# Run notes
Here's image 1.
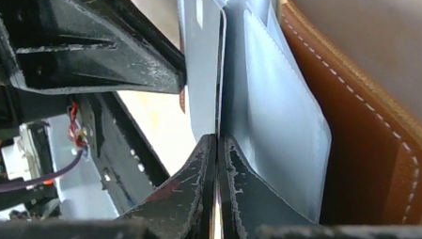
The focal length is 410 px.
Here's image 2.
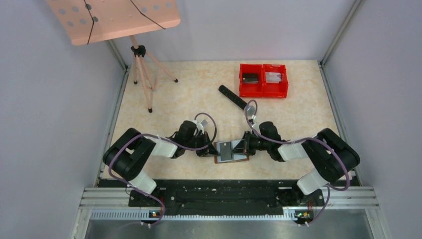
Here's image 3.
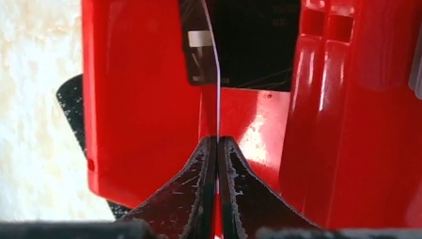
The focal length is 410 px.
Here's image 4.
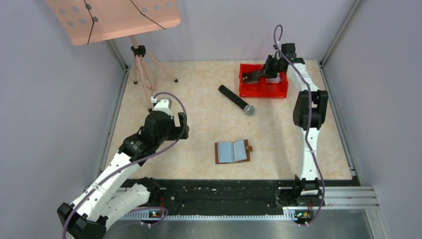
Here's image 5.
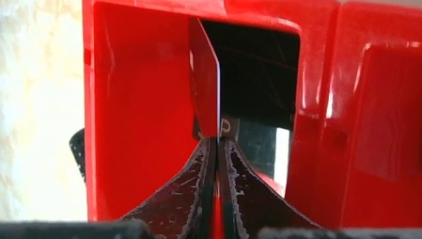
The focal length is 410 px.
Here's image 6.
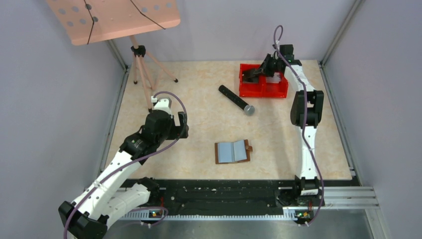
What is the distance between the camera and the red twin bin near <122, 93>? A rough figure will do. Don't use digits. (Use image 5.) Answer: Nineteen centimetres.
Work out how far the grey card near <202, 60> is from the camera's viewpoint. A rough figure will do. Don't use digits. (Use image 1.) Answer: Sixteen centimetres.
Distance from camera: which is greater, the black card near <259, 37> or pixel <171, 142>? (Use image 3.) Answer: Pixel <171, 142>.
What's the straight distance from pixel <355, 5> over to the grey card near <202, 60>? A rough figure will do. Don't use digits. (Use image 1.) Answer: Seven centimetres.
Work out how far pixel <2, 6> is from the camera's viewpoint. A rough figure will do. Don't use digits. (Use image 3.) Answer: Forty-one centimetres.
